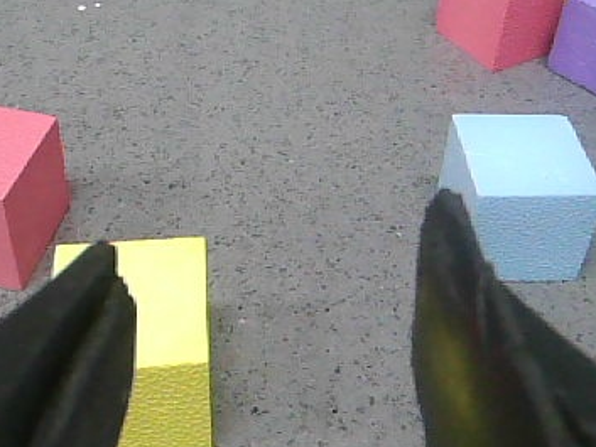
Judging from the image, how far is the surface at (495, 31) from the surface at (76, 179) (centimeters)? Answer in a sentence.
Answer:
The distance of the surface at (495, 31) from the surface at (76, 179) is about 27.9cm.
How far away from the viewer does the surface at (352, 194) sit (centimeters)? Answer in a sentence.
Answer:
Along the camera's viewing axis, the surface at (352, 194) is 45.8cm out.
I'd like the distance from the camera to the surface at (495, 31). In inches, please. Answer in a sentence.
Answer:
From the viewpoint of this photo, the surface at (495, 31) is 20.8in away.
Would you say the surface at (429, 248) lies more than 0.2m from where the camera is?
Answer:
Nope.
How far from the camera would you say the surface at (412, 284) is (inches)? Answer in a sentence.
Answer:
Relative to the camera, the surface at (412, 284) sits at a depth of 16.4in.
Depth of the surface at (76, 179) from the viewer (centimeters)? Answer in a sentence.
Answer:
From the lens, the surface at (76, 179) is about 45.7cm away.
